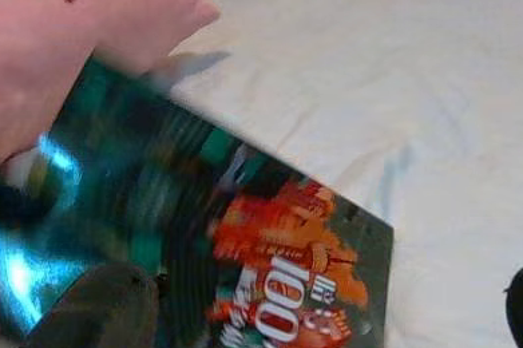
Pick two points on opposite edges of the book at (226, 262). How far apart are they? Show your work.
Physical span ≈ 17.3 cm
Opposite edges: (26, 189), (383, 320)
Apparent span = √((383 - 26)² + (320 - 189)²) = 380 px
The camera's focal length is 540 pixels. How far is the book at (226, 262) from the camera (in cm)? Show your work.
Distance from the camera = focal length × physical span / apparent span = 540 × 17.3 / 380 = 24.6 cm
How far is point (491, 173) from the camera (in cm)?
38.2
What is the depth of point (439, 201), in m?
0.36
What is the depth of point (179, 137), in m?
0.24
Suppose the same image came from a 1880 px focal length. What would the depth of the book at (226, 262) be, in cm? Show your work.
Distance from the camera = focal length × physical span / apparent span = 1880 × 17.3 / 380 = 85.6 cm
